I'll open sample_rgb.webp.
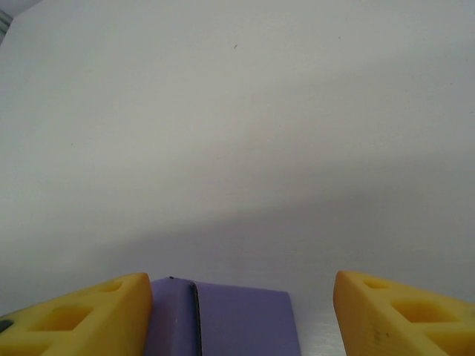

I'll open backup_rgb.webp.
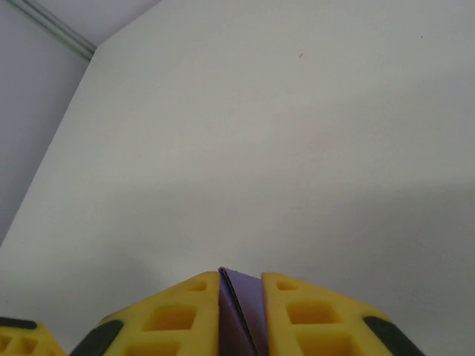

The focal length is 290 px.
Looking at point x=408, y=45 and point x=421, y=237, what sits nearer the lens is point x=421, y=237.
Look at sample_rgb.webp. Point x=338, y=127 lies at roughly 204 mm from the camera.
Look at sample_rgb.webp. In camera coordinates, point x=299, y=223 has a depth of 192 mm.
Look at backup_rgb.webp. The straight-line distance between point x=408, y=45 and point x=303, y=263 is 172 mm.
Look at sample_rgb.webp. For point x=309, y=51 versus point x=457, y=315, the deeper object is point x=309, y=51.
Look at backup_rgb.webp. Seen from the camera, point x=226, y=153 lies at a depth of 274 mm.
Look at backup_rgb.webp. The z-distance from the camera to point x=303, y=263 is 185 mm.
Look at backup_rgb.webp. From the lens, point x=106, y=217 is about 353 mm away.
